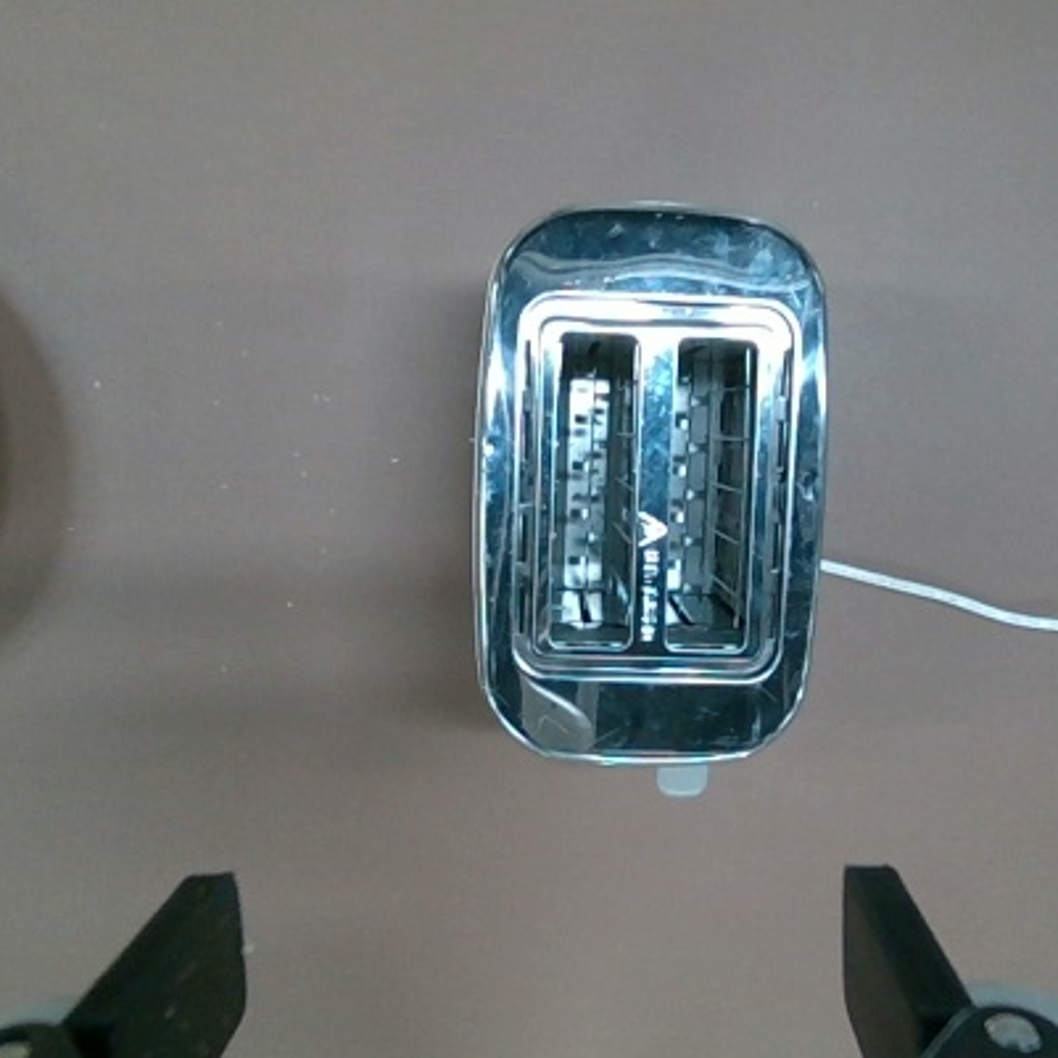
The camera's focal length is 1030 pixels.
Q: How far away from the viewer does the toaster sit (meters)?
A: Along the camera's viewing axis, the toaster is 0.442 metres out.
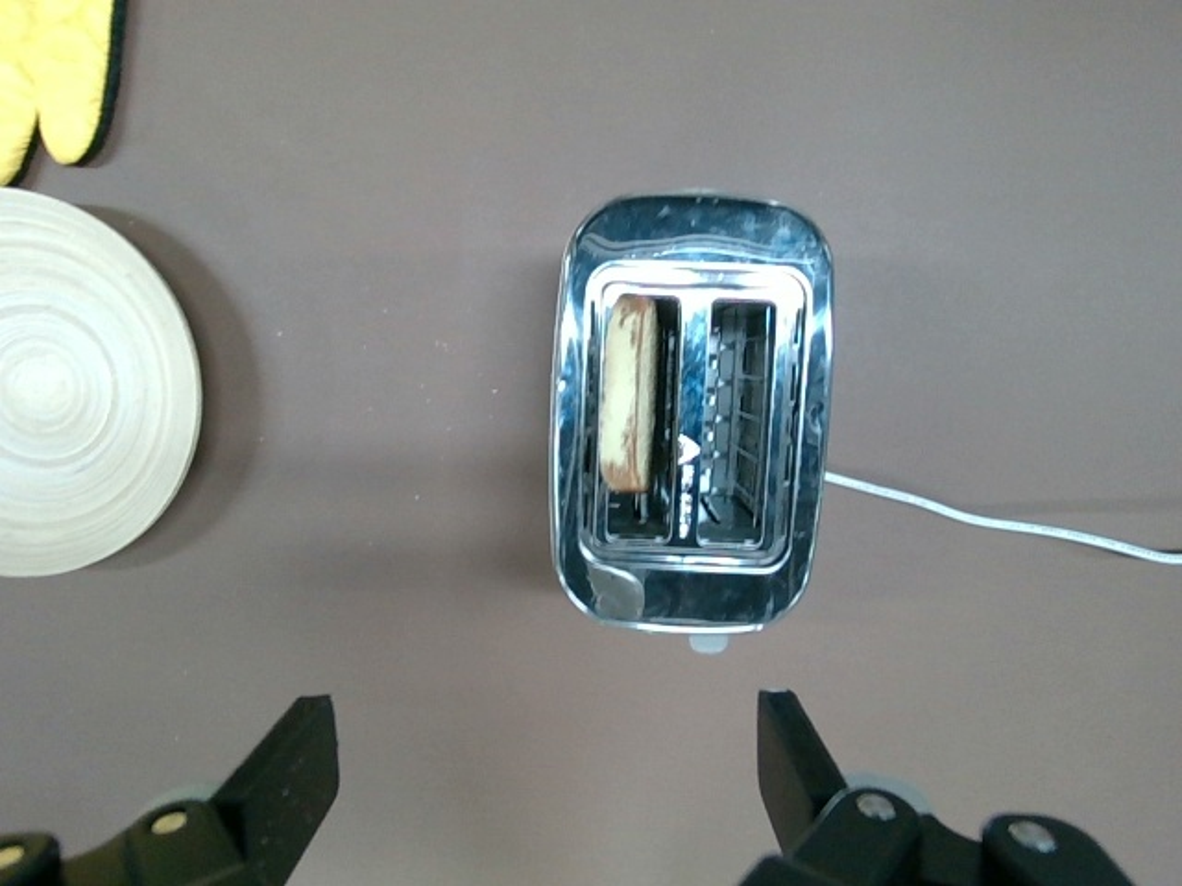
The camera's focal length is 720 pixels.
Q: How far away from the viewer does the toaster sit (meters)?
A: Along the camera's viewing axis, the toaster is 0.389 metres out.
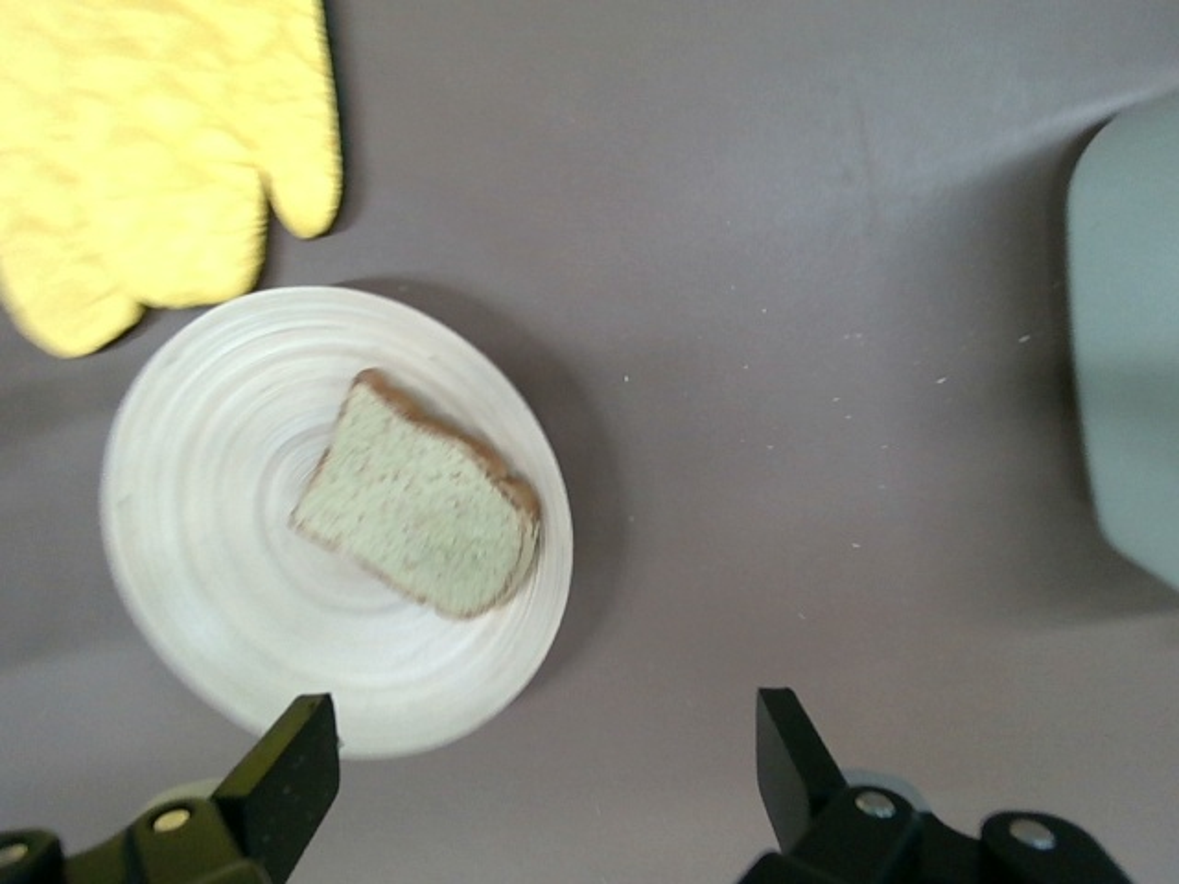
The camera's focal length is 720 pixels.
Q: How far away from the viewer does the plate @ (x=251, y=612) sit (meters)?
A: Along the camera's viewing axis, the plate @ (x=251, y=612) is 0.470 metres out.
